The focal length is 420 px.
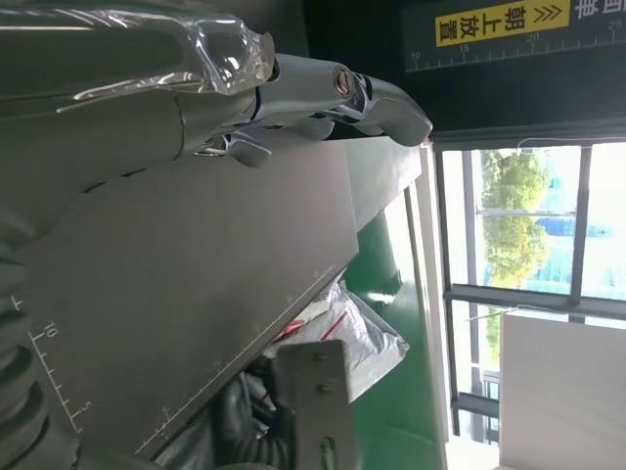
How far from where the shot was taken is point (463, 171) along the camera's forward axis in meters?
1.506

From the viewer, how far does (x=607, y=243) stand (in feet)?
4.372

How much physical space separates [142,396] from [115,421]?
0.017m

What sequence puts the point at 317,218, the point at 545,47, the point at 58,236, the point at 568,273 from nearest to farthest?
the point at 58,236 → the point at 545,47 → the point at 317,218 → the point at 568,273

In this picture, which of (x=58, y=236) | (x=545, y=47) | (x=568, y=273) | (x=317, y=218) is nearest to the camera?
(x=58, y=236)

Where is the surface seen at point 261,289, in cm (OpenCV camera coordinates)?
(-3.7, 4.0, 30.8)

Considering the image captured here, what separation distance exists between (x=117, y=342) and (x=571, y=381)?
163.3 centimetres

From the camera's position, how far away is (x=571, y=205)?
136.3 cm

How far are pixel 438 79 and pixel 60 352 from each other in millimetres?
276

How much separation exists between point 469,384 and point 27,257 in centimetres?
189.7

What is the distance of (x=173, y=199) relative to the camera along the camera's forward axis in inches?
9.40

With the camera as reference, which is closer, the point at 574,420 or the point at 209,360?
the point at 209,360

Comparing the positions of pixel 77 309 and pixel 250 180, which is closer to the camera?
pixel 77 309

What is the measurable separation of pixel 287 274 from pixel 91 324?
161 mm

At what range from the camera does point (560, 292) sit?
4.747ft

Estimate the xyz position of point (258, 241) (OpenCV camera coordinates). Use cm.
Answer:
(-3.9, 0.5, 30.4)

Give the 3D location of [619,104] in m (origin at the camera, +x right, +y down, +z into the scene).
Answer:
(0.183, -0.078, 0.245)

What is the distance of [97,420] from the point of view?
19.8cm

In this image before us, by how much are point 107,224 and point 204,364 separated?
10.7 centimetres

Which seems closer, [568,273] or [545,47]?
[545,47]

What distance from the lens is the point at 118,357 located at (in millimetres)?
208

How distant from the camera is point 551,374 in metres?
1.452

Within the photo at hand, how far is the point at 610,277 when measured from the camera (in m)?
1.357
